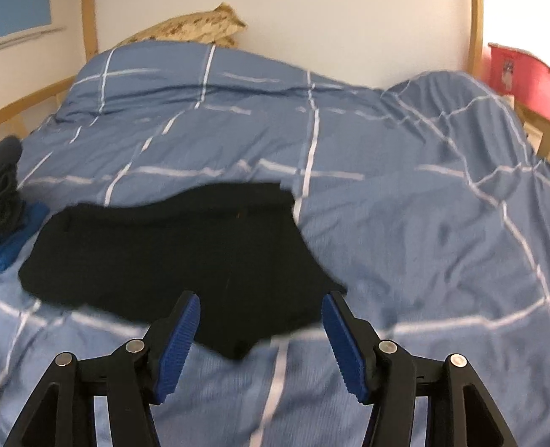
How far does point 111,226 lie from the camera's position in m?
0.28

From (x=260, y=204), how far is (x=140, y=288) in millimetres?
169

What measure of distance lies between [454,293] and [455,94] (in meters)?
0.75

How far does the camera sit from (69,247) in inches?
9.45

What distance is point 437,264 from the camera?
0.825 ft

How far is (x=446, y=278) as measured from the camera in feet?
0.78

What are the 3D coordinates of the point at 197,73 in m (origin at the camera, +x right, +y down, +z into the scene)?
(-0.222, -0.442, 0.650)

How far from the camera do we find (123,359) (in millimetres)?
61

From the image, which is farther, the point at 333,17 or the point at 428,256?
the point at 333,17

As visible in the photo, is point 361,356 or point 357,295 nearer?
point 361,356

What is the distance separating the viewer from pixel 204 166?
397 mm

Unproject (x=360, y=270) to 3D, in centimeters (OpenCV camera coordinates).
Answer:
(8.4, 4.6, 24.4)

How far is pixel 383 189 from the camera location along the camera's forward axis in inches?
13.87

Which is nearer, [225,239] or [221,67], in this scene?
[225,239]

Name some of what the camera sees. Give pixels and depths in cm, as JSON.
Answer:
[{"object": "black pants", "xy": [172, 254], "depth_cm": 24.5}]

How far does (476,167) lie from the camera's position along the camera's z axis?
0.42 m

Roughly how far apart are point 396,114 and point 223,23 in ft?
1.91

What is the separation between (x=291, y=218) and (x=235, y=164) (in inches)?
5.47
